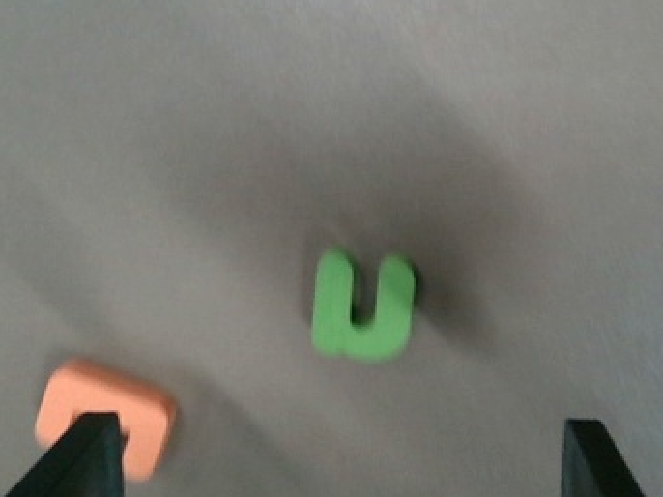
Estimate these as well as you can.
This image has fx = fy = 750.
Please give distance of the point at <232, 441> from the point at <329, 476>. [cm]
2.7
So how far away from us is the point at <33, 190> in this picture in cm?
19.3
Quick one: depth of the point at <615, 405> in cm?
18.7
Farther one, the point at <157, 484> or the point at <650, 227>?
point at <157, 484>
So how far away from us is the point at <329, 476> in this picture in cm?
20.2
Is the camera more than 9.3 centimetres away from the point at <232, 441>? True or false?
True.
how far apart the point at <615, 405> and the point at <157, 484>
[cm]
12.1
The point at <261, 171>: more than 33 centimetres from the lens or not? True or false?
False.
